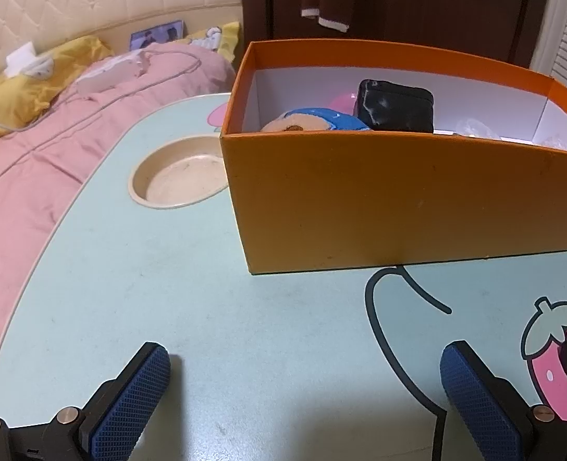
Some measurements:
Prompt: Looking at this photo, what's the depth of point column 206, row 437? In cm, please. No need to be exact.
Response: ~9 centimeters.

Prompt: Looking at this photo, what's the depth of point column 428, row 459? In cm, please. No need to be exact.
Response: ~8 centimeters.

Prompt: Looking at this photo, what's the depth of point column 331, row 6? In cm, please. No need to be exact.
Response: ~54 centimeters.

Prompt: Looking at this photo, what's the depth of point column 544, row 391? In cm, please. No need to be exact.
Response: ~8 centimeters.

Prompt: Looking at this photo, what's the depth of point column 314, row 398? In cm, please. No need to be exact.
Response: ~10 centimeters.

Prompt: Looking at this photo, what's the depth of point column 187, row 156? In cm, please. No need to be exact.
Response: ~22 centimeters.

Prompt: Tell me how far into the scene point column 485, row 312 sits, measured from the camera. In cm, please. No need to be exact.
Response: ~11 centimeters.

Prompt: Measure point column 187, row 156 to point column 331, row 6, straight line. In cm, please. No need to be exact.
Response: ~54 centimeters.

